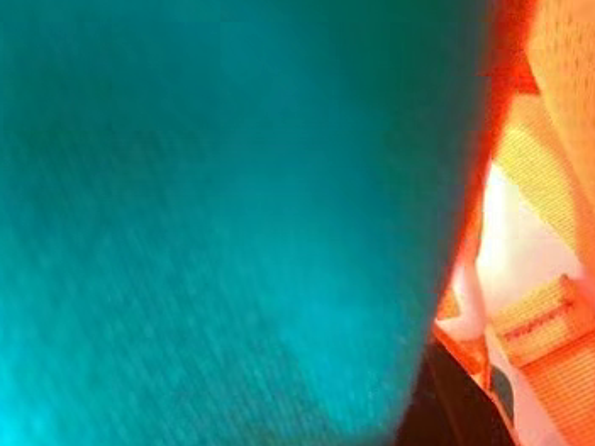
Find the distance between the spot at pixel 448,421 and the camera. (Unit: centimetres) Leave out the unit.
=> 6.8
need distance the spot at pixel 448,421 to the spot at pixel 477,423
(Unit: centimetres) Leave out the unit.
=> 0.3
What is the distance between the spot at pixel 200,431 and the spot at pixel 273,334, measured point to point? (Unit: centimetres) Leave out the unit.
=> 1.0
Checking: how far is the spot at pixel 356,336 from the spot at pixel 251,353? (Unit: centimetres) Leave out the unit.
=> 1.0
What depth does the camera see the spot at pixel 356,336 at? (Unit: centimetres) Leave out the unit.
=> 6.1
What depth would a depth sensor at the camera report for the spot at pixel 463,445? (Unit: centimetres) Leave out the unit.
=> 6.6
